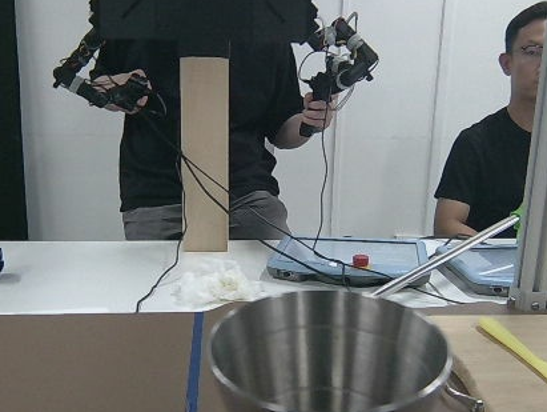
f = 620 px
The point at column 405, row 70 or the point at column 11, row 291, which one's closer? point at column 11, row 291
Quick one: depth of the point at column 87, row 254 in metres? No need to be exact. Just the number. 1.3
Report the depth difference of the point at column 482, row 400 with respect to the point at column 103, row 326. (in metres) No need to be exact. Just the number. -0.2
